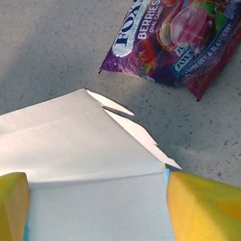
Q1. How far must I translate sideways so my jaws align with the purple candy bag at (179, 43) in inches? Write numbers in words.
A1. right: four inches

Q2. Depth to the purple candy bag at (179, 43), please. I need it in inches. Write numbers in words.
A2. eleven inches

